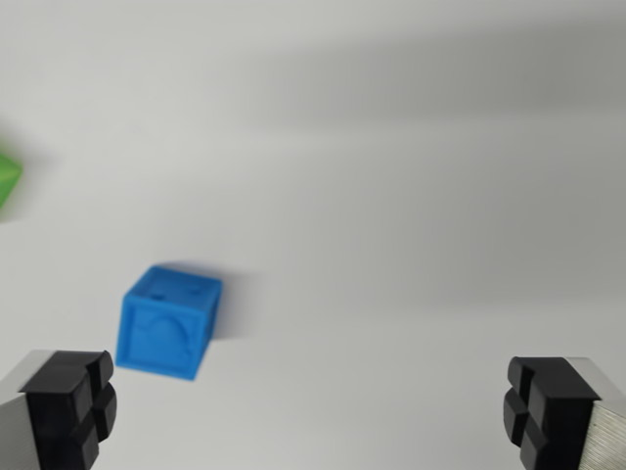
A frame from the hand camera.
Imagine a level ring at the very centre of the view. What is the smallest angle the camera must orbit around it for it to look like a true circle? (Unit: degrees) 18 deg.
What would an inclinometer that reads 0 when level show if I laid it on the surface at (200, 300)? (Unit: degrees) 89 deg.
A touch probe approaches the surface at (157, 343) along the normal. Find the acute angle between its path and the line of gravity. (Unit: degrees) 1 deg.
